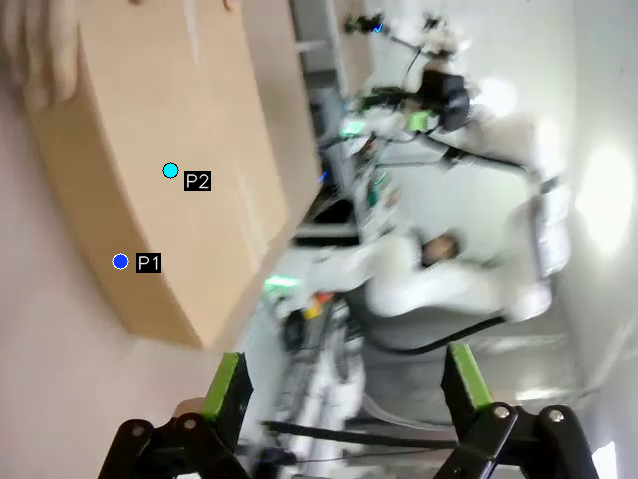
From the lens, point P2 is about 278 mm away.
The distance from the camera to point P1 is 281 mm.
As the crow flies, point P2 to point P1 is 92 mm.
